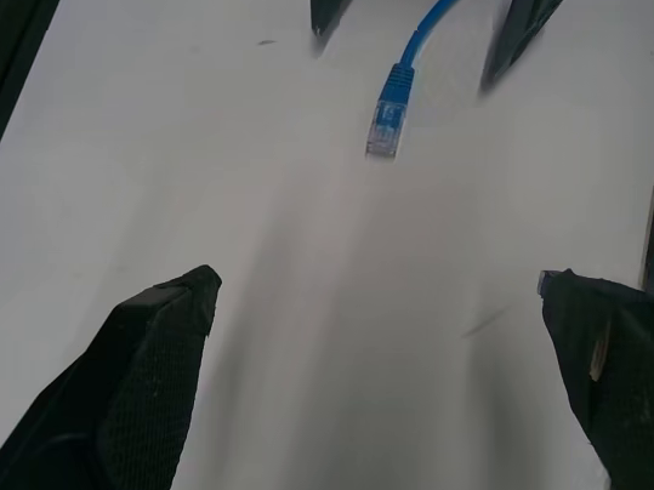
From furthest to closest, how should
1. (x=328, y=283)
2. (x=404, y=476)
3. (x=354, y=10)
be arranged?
(x=354, y=10), (x=328, y=283), (x=404, y=476)

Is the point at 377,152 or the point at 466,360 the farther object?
the point at 377,152

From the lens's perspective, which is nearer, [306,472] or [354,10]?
[306,472]

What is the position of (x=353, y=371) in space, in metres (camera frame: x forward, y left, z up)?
(0.153, -0.009, -0.041)

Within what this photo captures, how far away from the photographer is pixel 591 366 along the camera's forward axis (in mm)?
80

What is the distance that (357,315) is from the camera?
0.526 feet

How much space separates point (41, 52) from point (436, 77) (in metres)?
0.190

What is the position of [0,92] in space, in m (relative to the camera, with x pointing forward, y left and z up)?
(0.206, 0.140, 0.065)

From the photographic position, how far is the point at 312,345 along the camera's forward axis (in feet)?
0.520

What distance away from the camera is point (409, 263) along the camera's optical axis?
16.4 centimetres

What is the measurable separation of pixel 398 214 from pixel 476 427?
0.075 meters

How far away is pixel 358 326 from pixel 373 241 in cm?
3.1

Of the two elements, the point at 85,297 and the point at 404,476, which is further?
the point at 85,297

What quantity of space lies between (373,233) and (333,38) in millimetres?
92

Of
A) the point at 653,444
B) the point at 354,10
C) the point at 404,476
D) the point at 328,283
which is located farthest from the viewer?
the point at 354,10

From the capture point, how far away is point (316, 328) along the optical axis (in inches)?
6.32

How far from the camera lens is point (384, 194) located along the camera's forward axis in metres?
0.175

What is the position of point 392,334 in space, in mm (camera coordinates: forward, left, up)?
(156, -22, -29)

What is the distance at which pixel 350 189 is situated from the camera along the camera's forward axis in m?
0.178

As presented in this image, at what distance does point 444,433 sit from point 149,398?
0.099m

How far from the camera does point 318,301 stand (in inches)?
6.45

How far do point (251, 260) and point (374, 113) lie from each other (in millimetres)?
74

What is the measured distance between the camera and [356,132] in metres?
0.186
